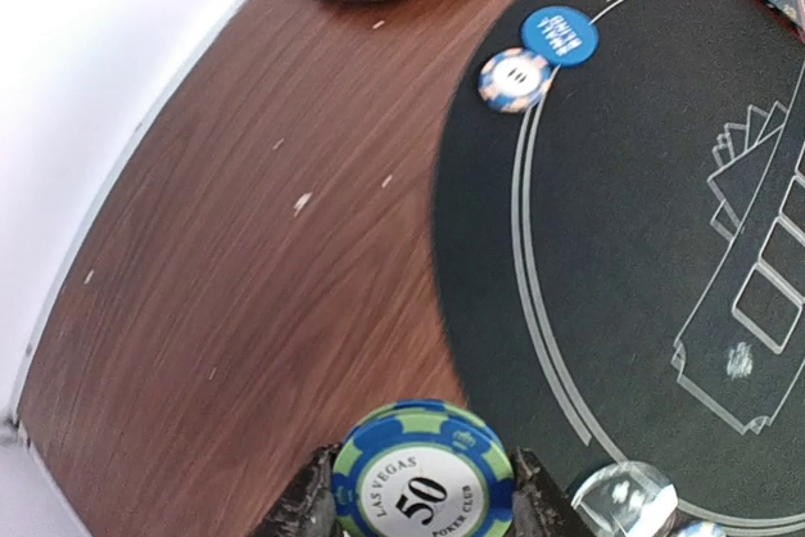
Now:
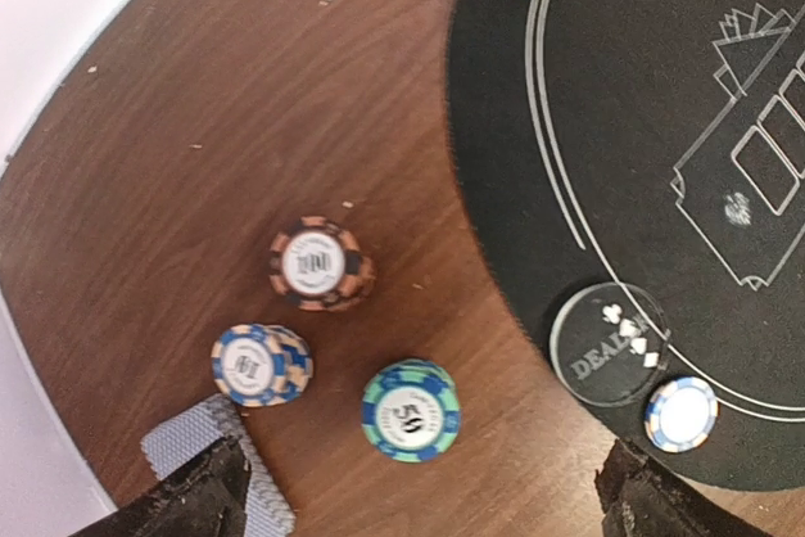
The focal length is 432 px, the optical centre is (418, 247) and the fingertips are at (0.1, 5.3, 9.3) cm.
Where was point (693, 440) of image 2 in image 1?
out of view
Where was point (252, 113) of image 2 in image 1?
[255, 343]
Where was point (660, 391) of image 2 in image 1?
out of view
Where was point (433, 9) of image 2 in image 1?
[412, 206]
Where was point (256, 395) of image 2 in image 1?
out of view
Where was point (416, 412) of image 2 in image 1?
out of view
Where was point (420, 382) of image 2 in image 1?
out of view
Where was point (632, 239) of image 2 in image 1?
[636, 421]
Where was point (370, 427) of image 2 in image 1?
out of view
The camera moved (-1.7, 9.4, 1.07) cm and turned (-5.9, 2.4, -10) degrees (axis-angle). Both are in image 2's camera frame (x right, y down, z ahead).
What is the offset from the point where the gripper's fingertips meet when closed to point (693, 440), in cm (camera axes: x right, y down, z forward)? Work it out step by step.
Same point in image 1: out of view, so can't triangulate
Estimated depth ≈ 17.8 cm
Right of the camera ≈ 14.3 cm
Down from the camera ≈ 10.0 cm
From the fingertips = (right, down, depth) - fingertips = (14.3, 10.0, 17.8) - (0.1, 5.3, 9.3) = (14.2, 4.7, 8.5) cm
If I closed now, would that point be between the fingertips? no
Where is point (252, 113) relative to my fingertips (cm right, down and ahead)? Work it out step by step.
Same point in image 1: (255, 343)
Lens distortion: too large to triangulate
Estimated depth ≈ 23.9 cm
Right of the camera ≈ -10.0 cm
Down from the camera ≈ -8.0 cm
From the fingertips = (right, down, depth) - fingertips = (-10.0, -8.0, 23.9) - (0.1, 5.3, 9.3) = (-10.1, -13.3, 14.6) cm
If I closed now, would that point be between the fingertips? no
